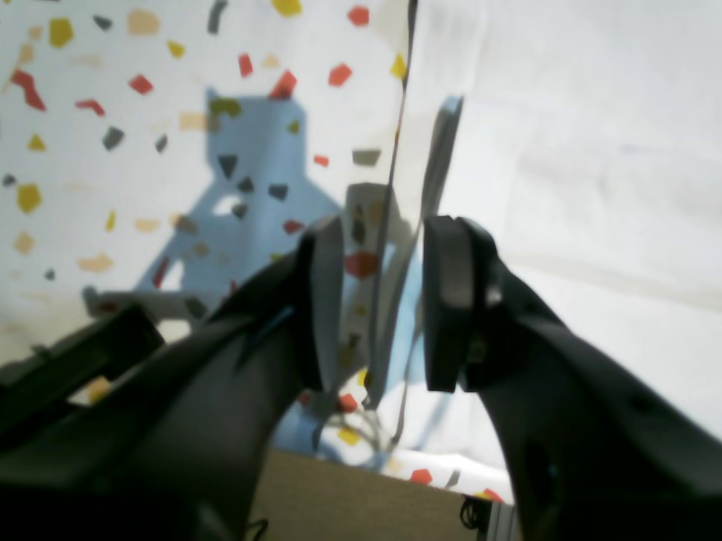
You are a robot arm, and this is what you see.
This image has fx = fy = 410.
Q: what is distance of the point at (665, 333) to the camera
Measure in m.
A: ~0.170 m
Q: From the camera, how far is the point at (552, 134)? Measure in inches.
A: ~6.7 in
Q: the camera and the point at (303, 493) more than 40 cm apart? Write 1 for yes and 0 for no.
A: 1
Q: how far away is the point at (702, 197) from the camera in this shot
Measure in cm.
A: ~16.5 cm
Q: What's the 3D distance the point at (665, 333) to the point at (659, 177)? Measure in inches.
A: ~2.7 in
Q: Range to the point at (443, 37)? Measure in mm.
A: ~174 mm
